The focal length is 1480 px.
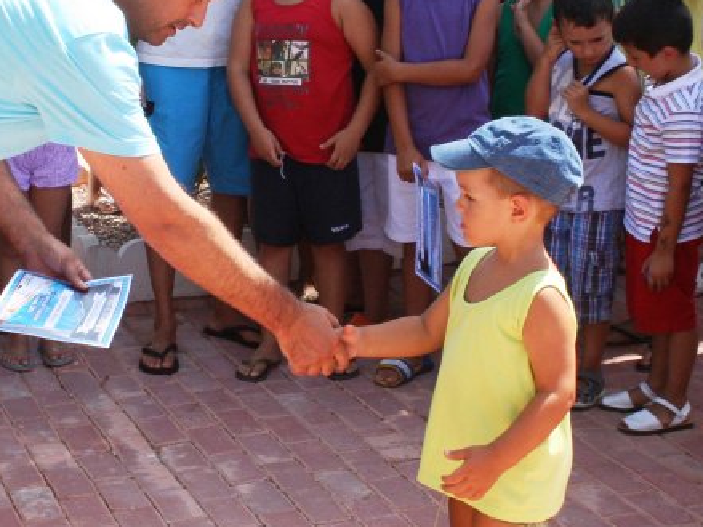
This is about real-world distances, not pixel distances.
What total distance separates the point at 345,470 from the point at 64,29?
98.5 inches

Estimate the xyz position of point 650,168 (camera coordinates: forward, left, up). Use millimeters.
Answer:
(5303, -1043, 332)

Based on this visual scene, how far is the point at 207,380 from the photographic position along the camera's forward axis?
19.5 feet

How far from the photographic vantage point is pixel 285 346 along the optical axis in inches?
133

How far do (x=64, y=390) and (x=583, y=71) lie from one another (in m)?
2.34

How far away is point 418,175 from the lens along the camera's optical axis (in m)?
5.98

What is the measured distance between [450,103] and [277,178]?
760mm

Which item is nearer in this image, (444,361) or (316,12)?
(444,361)

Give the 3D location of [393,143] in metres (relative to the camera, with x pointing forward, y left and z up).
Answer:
(6.20, -0.17, 0.50)

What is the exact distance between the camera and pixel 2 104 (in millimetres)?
3092

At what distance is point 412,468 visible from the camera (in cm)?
510

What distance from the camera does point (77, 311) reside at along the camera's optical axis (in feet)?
11.2

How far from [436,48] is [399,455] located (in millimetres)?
1657

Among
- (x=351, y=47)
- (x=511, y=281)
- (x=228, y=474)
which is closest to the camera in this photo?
(x=511, y=281)

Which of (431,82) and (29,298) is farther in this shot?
(431,82)

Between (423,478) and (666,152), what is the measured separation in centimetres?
221

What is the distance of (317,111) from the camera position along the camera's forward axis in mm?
5954

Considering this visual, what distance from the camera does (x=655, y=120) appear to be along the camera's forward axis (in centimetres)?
526

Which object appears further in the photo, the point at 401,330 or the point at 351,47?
the point at 351,47

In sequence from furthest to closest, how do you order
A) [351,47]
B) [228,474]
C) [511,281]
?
[351,47] → [228,474] → [511,281]

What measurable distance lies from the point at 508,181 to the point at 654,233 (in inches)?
85.8

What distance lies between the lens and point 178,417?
18.2 feet

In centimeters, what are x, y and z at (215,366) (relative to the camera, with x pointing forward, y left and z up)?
(611, 56, -42)
